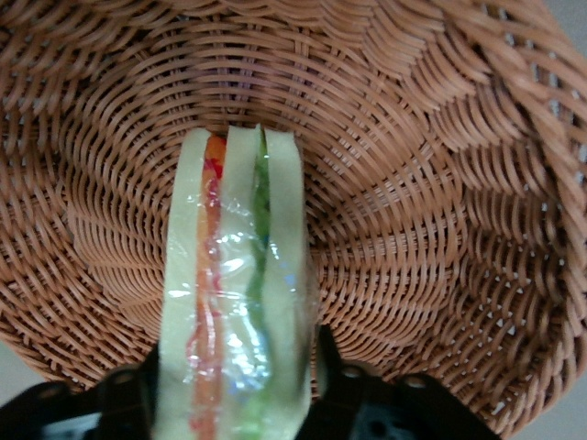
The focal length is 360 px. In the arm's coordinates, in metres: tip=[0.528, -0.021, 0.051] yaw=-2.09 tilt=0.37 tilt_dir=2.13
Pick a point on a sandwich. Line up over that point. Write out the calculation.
Sandwich: at (235, 302)
Going straight down, the gripper lands at: (285, 289)
Error right in the image ~ -0.003 m
Error up in the image ~ 0.044 m (as if seen from straight overhead; perspective puts the point's pixel below the landing spot)
Image right, in the arm's axes = (cos(yaw), sin(yaw)) = (cos(-2.09), sin(-2.09)) = (-0.496, -0.868)
Image up, in the arm's axes = (-sin(yaw), cos(yaw)) = (0.868, -0.496)
Move = error right * image right + error up * image up = -0.003 * (-0.496, -0.868) + 0.044 * (0.868, -0.496) = (0.040, -0.019) m
Goal = tip + move = (0.528, -0.021) + (0.040, -0.019) = (0.568, -0.040) m
Length of the move = sqrt(0.040**2 + (-0.019)**2) = 0.044 m
Lined up before the move (within 0.02 m)? 0.044 >= 0.02, so no
